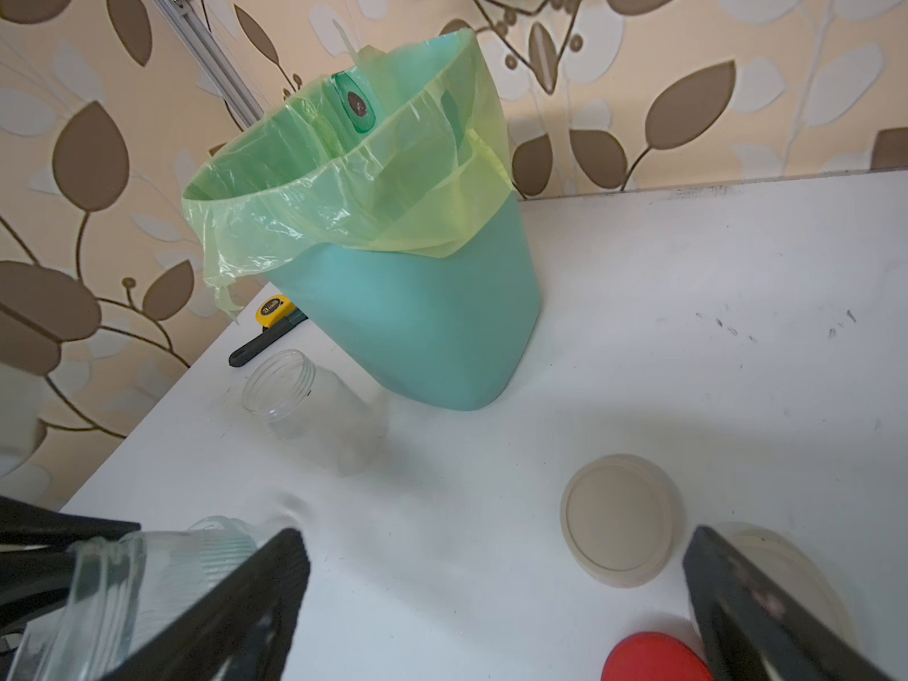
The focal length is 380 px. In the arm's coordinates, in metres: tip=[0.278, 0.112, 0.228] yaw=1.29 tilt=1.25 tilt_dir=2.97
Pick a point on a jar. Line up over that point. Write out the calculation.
Jar: pixel (320, 421)
Spot straight below the gripper: (604, 657)
Offset right in the picture ≈ -0.214 m
Offset up in the picture ≈ 0.158 m
Picture right, in the arm's axes = (cos(yaw), sin(yaw)) = (cos(1.29), sin(1.29)) = (0.277, 0.961)
Picture up, in the arm's axes = (-sin(yaw), cos(yaw)) = (-0.961, 0.277)
Move = offset right × picture right + offset up × picture up = -0.214 × (0.277, 0.961) + 0.158 × (-0.961, 0.277) = (-0.211, -0.162) m
Target = tip + move = (0.278, 0.112) + (-0.211, -0.162) = (0.067, -0.050) m
Length of the move = √((-0.211)² + (-0.162)²) = 0.266 m
Lined up already (within 0.02 m)? 0.266 ≥ 0.02, so no
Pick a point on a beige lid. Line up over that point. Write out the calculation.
Beige lid: pixel (616, 502)
Spot straight below the gripper: (604, 657)
Offset right in the picture ≈ 0.025 m
Offset up in the picture ≈ 0.089 m
Picture right, in the arm's axes = (cos(yaw), sin(yaw)) = (cos(1.29), sin(1.29)) = (0.277, 0.961)
Picture up, in the arm's axes = (-sin(yaw), cos(yaw)) = (-0.961, 0.277)
Move = offset right × picture right + offset up × picture up = 0.025 × (0.277, 0.961) + 0.089 × (-0.961, 0.277) = (-0.079, 0.049) m
Target = tip + move = (0.278, 0.112) + (-0.079, 0.049) = (0.199, 0.161) m
Length of the move = √((-0.079)² + 0.049²) = 0.093 m
Lined up already (within 0.02 m)? 0.093 ≥ 0.02, so no
